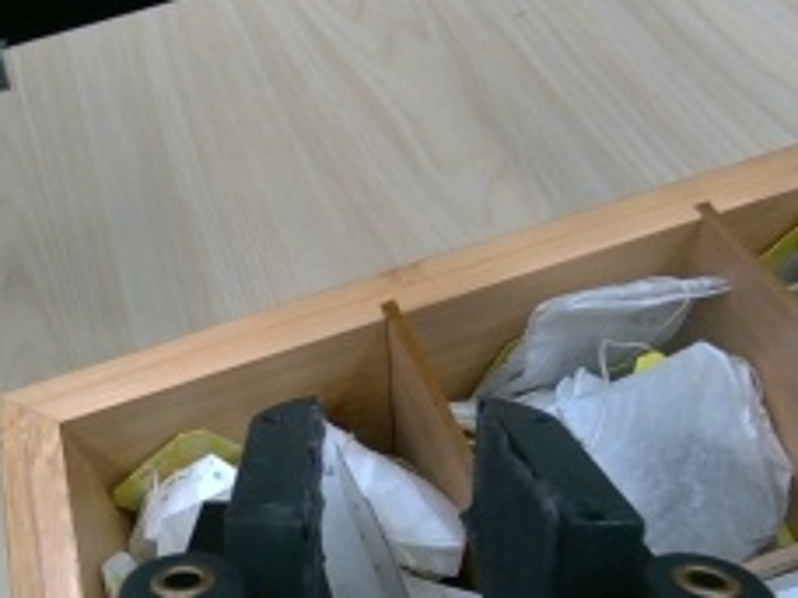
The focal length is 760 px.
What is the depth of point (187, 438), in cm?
15.9
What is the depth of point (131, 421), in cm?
15.1
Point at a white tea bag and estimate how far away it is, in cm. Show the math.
Location: (593, 326)
Edge pixels: (505, 356), (726, 288)
Apparent size = √((726 − 505)² + (356 − 288)²) = 231 px
True size ≈ 4.6 cm
Depth = focal length × true size / apparent size = 760 × 4.6 / 231 = 15.1 cm
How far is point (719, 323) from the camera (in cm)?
15.7
